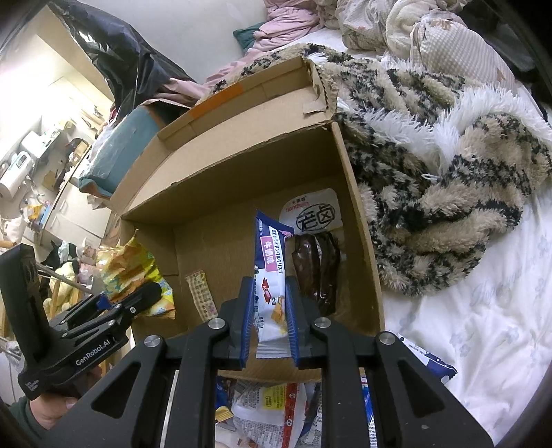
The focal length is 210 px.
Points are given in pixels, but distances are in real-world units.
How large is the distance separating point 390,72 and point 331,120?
20.5cm

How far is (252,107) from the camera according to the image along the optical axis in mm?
283

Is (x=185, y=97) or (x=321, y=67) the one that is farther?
(x=185, y=97)

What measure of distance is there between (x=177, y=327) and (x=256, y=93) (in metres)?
0.370

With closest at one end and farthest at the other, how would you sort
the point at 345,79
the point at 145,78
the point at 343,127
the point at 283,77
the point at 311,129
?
the point at 311,129 → the point at 343,127 → the point at 345,79 → the point at 283,77 → the point at 145,78

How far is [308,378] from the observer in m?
0.124

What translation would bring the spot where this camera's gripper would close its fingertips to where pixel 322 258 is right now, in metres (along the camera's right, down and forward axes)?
(0.056, -0.006, 0.085)

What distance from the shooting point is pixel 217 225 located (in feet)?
0.950

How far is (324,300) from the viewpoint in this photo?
20.6cm

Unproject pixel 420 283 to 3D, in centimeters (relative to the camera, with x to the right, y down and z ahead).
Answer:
(14.2, 5.0, 15.6)

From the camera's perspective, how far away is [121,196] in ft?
0.820

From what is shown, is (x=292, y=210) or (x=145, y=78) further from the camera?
(x=145, y=78)

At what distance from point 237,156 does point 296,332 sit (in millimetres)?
138

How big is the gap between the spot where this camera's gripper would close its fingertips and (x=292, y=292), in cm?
3.2

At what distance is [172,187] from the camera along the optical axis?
192 mm

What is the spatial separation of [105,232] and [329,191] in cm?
280.9

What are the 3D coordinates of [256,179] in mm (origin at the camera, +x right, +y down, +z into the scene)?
(-11, -51, 212)

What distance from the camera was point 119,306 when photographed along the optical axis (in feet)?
0.431

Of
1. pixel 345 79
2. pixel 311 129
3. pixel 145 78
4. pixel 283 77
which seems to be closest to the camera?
pixel 311 129

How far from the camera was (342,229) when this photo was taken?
0.705 ft

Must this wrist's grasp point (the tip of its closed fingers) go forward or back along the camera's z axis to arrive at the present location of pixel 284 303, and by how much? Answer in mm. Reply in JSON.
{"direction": "back", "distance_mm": 23}

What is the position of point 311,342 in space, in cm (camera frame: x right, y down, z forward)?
(1.6, 4.1, 6.9)

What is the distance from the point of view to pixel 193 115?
0.301 metres

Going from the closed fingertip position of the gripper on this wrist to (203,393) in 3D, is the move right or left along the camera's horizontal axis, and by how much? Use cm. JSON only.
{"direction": "left", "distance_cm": 1.8}

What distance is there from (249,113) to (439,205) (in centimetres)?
24.4

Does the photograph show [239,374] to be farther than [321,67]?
No

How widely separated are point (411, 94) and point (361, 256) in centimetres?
21.4
